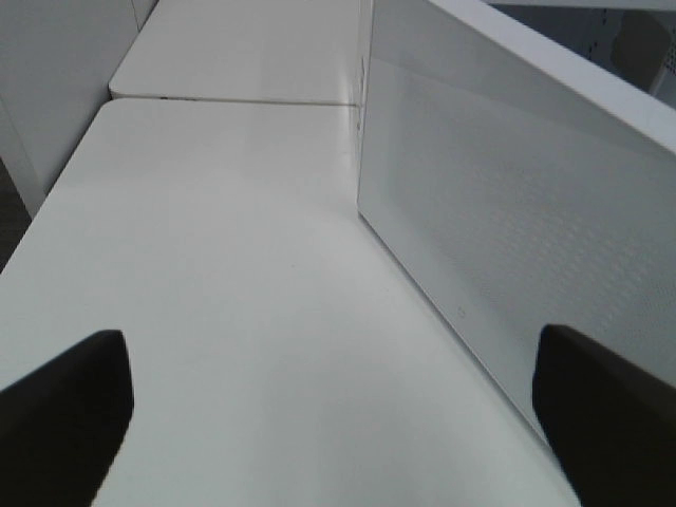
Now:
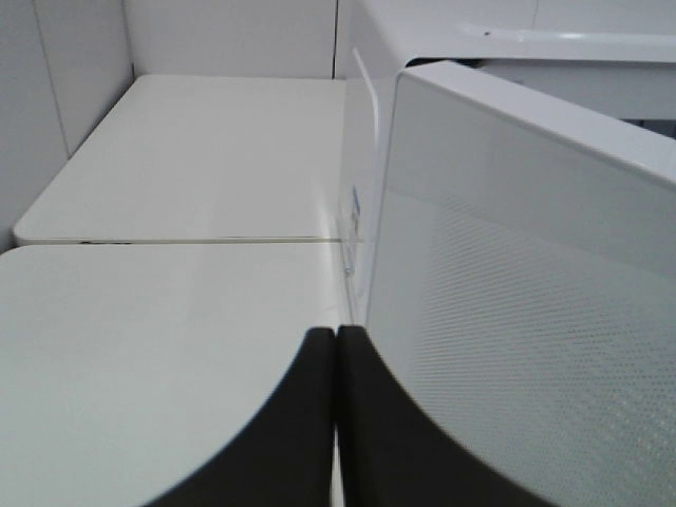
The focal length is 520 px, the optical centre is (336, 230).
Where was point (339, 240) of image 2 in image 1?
[355, 104]
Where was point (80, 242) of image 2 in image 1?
[160, 97]
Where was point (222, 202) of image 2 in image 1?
[265, 72]
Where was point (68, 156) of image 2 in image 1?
[138, 29]
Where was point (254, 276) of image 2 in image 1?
[290, 128]
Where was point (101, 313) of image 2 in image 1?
[182, 146]
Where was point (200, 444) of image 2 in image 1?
[255, 224]
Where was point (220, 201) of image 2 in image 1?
[263, 71]
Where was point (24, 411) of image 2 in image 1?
[140, 201]
